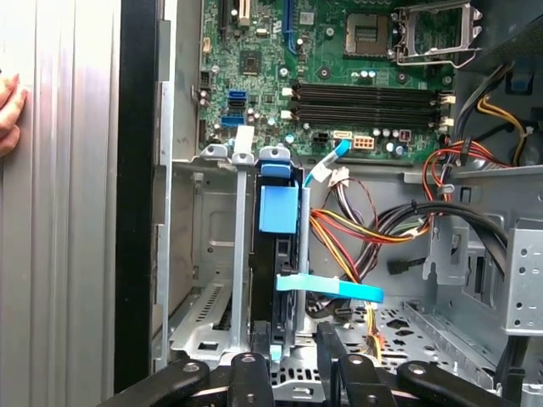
What's the distance from my viewpoint to the point at (64, 84), in mm? Reply in plain English.
I'd say 344 millimeters.
Tell me the distance from the camera to the point at (361, 196). Measure in mm. Reply in plain English.
Approximately 340 millimeters.
Can you tell how far the point at (281, 226) is from the camera, in mm? Reply in plain English.
Roughly 190 millimeters from the viewpoint.
From the camera, how far is the point at (140, 19), in mm? Reply in plain English.
Somewhere near 167 millimeters.
Hey, which is nearer the camera, the point at (95, 121) or the point at (248, 301)? Reply in plain English.
Looks like the point at (248, 301).
I want to know how far the point at (278, 235) is from the camera. Measure in mm. Reply in plain English.
Looks like 194 millimeters.
Compute the norm of the vector from the point at (361, 196) to the point at (140, 19). Measure in mm. Reply in plain English.
I'd say 248 millimeters.
